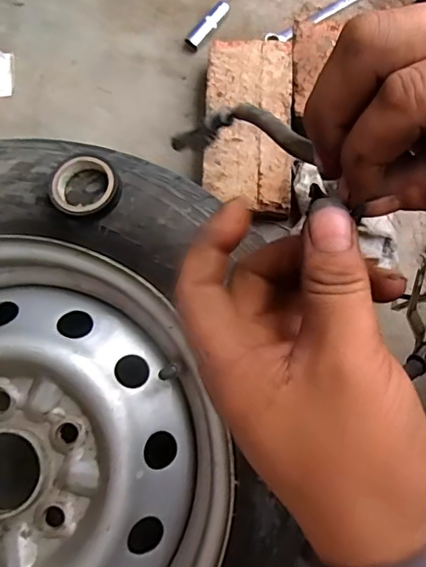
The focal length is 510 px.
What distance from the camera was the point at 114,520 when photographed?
44.9 cm

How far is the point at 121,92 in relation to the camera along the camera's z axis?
69.6 centimetres

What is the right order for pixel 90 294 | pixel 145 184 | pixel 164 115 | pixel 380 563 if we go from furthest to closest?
pixel 164 115 → pixel 90 294 → pixel 145 184 → pixel 380 563

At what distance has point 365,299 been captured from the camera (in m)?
0.175

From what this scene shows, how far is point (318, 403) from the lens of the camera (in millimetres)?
167

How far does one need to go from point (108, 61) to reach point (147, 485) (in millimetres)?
549

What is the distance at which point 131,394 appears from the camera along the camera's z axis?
477 millimetres

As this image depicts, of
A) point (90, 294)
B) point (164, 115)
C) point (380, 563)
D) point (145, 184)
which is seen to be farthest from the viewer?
point (164, 115)

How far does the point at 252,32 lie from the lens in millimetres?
684

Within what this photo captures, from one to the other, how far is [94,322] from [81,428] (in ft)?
0.315

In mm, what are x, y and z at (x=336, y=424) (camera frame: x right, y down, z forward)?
(40, 45, 163)

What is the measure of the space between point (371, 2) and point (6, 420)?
27.17 inches

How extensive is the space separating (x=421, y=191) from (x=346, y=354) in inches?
2.65

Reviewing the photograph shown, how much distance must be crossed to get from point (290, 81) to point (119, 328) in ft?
1.215

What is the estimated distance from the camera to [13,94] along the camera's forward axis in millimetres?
709

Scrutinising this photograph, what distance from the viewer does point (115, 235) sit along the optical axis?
1.523 feet

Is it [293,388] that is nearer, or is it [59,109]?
[293,388]

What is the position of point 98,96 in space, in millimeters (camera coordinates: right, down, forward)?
(-153, -257, 698)

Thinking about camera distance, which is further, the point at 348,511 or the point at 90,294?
the point at 90,294

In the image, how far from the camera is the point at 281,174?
0.604 meters

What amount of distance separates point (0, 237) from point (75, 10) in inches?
16.39

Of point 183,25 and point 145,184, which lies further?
point 183,25

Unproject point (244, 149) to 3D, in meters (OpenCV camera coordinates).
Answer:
(0.040, -0.166, 0.610)
